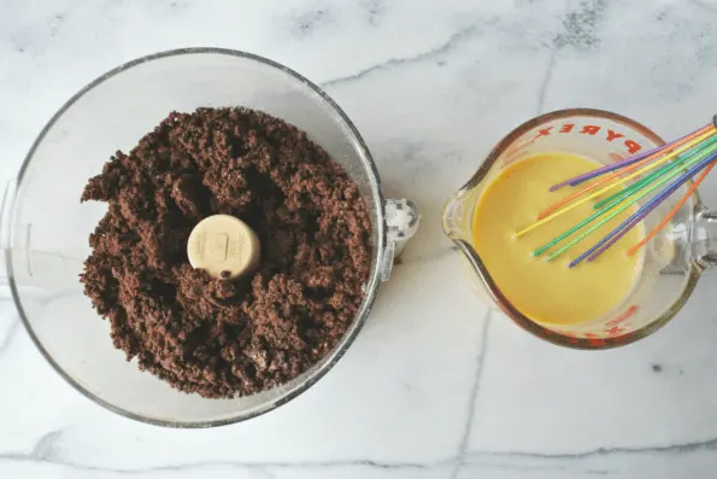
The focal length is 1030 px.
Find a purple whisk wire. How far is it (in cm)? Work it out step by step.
Pixel: (623, 162)
Endpoints: (550, 190), (716, 124)
Span in the image = √((716 − 550)² + (190 − 124)²) = 179 px
Physical span ≈ 9.9 cm
Depth = focal length × physical span / span in the image = 1030 × 9.9 / 179 = 57.0 cm
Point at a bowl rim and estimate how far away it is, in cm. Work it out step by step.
Pixel: (370, 282)
Endpoints: (215, 47), (218, 424)
Span in the image = √((218 − 215)² + (424 − 47)²) = 377 px
Physical span ≈ 20.0 cm
Depth = focal length × physical span / span in the image = 1030 × 20.0 / 377 = 54.6 cm
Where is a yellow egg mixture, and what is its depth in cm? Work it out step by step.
Pixel: (539, 273)
Endpoints: (498, 176), (603, 313)
Span in the image = √((603 − 498)² + (313 − 176)²) = 173 px
Physical span ≈ 10.0 cm
Depth = focal length × physical span / span in the image = 1030 × 10.0 / 173 = 59.5 cm
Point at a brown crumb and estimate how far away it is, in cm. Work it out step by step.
Pixel: (221, 309)
Endpoints: (184, 114), (266, 389)
Span in the image = √((266 − 184)² + (389 − 114)²) = 287 px
Physical span ≈ 15.9 cm
Depth = focal length × physical span / span in the image = 1030 × 15.9 / 287 = 57.1 cm
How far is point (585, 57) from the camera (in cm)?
64.9
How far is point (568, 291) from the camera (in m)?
0.600
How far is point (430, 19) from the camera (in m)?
0.650
